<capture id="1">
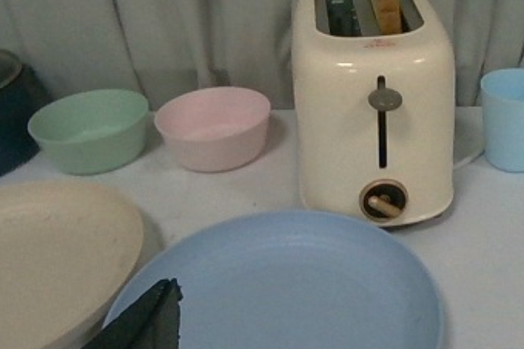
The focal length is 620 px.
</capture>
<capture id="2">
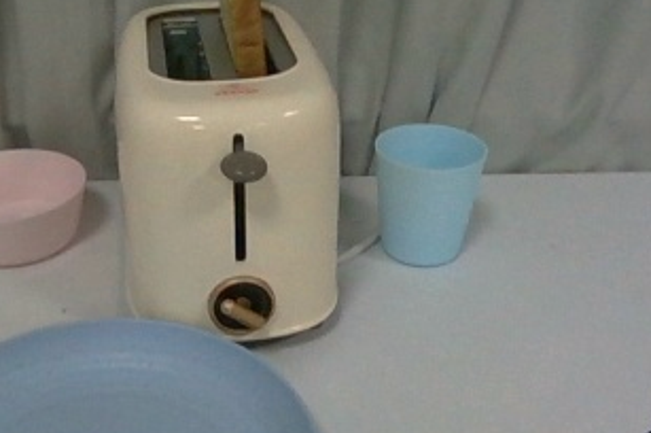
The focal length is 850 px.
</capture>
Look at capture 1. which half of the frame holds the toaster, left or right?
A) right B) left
A) right

